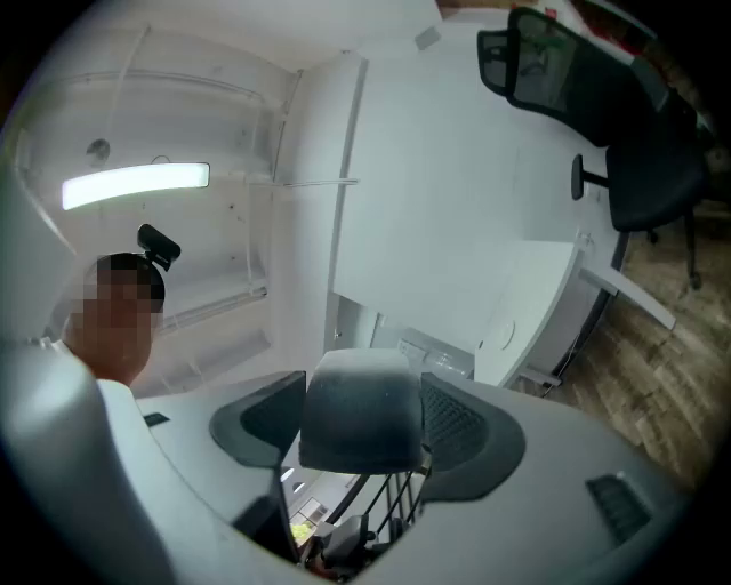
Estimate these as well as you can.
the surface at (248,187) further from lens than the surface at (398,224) yes
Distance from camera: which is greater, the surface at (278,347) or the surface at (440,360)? the surface at (440,360)
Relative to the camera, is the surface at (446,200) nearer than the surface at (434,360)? yes
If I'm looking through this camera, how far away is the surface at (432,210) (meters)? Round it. 1.0 m
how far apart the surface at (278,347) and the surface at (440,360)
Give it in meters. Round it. 3.5 m
